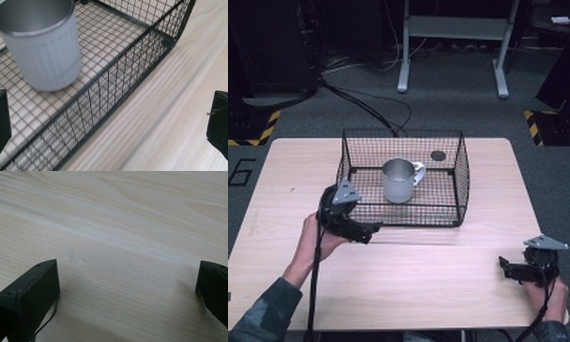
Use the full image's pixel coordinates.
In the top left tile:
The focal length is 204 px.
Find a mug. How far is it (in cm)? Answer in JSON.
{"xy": [37, 39], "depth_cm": 19.4}
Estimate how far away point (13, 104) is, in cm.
27.7
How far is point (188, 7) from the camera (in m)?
0.268
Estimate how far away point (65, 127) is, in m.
0.255
